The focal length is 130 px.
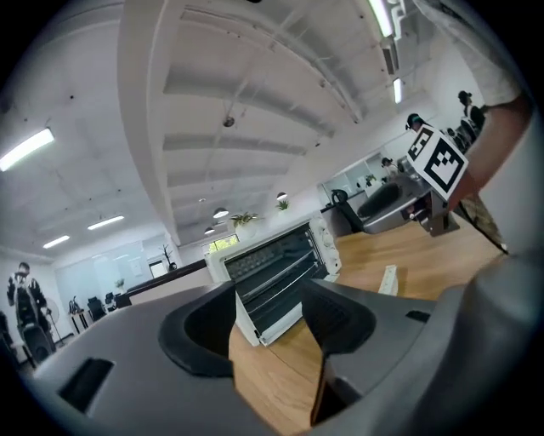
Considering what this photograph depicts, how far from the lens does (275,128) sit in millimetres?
3216

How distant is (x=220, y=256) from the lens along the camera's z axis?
0.855 feet

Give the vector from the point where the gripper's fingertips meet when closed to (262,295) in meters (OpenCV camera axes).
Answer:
(-0.028, 0.166, 0.222)

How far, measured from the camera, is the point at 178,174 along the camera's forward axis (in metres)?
3.04

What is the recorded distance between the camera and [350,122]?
3.67m

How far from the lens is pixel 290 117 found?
114.98 inches

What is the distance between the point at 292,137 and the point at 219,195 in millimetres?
3586

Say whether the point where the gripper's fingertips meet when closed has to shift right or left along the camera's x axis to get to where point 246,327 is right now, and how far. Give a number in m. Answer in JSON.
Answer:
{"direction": "left", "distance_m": 0.060}

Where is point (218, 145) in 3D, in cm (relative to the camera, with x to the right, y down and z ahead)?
(-133.0, -194.1, 298.3)

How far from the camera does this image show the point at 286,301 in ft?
1.18

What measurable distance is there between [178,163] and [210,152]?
86.3cm

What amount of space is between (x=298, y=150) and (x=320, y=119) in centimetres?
160.7

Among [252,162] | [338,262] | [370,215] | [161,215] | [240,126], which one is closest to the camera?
[370,215]

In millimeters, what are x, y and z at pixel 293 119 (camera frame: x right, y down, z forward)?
(679, -2775, 3034)

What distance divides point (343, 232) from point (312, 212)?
86.4 cm

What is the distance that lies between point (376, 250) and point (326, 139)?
223.17 inches

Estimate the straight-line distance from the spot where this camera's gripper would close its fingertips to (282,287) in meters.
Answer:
0.31

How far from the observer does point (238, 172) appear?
442.6cm

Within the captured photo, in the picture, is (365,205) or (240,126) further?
(240,126)

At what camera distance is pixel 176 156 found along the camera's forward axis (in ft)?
8.22

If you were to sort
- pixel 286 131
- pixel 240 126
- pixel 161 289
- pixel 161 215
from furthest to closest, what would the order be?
pixel 286 131 > pixel 240 126 > pixel 161 215 > pixel 161 289

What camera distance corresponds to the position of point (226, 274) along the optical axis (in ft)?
0.85

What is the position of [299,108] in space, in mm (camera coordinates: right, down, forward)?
(792, -2892, 2707)

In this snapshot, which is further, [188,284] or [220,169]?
[220,169]

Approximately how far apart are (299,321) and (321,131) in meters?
5.41

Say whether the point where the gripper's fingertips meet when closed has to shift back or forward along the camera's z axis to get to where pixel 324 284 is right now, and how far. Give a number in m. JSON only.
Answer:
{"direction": "back", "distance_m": 0.038}

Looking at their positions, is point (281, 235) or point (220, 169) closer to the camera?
point (281, 235)
